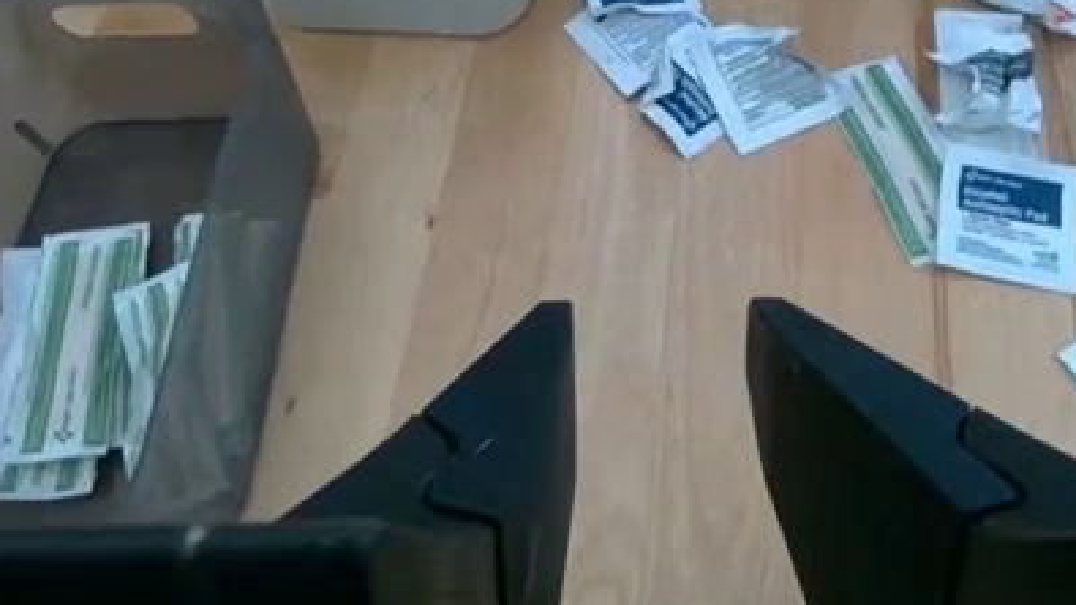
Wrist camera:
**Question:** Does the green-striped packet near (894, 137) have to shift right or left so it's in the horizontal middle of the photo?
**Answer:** left

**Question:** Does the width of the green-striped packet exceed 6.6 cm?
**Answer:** no

